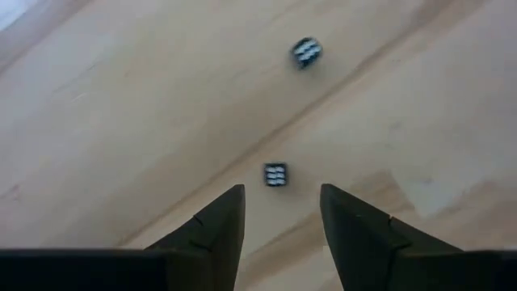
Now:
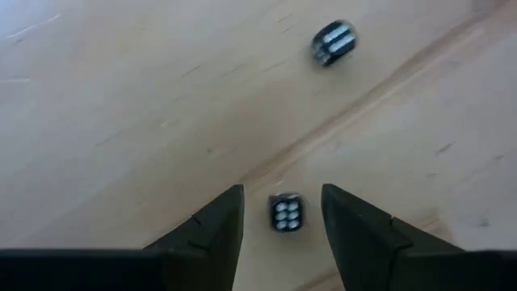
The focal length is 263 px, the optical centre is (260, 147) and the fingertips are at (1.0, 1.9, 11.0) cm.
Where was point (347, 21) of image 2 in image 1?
[314, 37]
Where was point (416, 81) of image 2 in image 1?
[370, 76]
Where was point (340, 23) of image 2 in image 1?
[309, 39]
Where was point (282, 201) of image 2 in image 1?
[272, 166]
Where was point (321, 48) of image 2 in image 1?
[296, 57]
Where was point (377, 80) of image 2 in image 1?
[340, 77]
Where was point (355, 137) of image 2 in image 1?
[327, 119]
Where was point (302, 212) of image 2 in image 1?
[286, 173]
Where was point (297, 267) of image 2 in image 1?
[285, 212]
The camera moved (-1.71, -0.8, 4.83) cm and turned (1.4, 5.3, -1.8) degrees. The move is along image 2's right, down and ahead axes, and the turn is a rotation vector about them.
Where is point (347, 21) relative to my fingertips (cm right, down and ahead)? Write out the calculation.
Match in image 1: (314, 37)
Lens distortion: small
Corrected for the turn = (314, 37) rotated by (-1.4, -5.3, 1.8) degrees = (292, 47)
Disparity in x = 292 - 347 = -55 px
Pixels from centre = 292 - 260 = 32 px
Depth = (focal length * move right - pixels from centre * move ahead) / disparity = (263 * (-1.71) - 32 * 4.83) / (-55) = (-449.73 - 154.56) / (-55) = -604.29 / (-55) = 11.0 cm
Right of the camera = (x - centre x) * depth / focal length = (347 - 260) * 11.0 / 263 = 3.6 cm
Down from the camera = (y - centre y) * depth / focal length = (21 - 147) * 11.0 / 263 = -5.3 cm
Offset = (right, down, depth) - fingertips = (3.6, -5.3, 11.0) - (1.0, 1.9, 11.0) = (2.6, -7.2, 0.0) cm
Between the fingers? no
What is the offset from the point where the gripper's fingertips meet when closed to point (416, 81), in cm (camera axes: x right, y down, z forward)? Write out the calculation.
Match in image 1: (370, 76)
Lens distortion: small
Corrected for the turn = (370, 76) rotated by (-1.4, -5.3, 1.8) degrees = (344, 88)
Disparity in x = 344 - 416 = -72 px
Pixels from centre = 344 - 260 = 84 px
Depth = (focal length * move right - pixels from centre * move ahead) / disparity = (263 * (-1.71) - 84 * 4.83) / (-72) = (-449.73 - 405.72) / (-72) = -855.45 / (-72) = 11.9 cm
Right of the camera = (x - centre x) * depth / focal length = (416 - 260) * 11.9 / 263 = 7.1 cm
Down from the camera = (y - centre y) * depth / focal length = (81 - 147) * 11.9 / 263 = -3.0 cm
Offset = (right, down, depth) - fingertips = (7.1, -3.0, 11.9) - (1.0, 1.9, 11.0) = (6.1, -4.9, 0.9) cm
Between the fingers? no
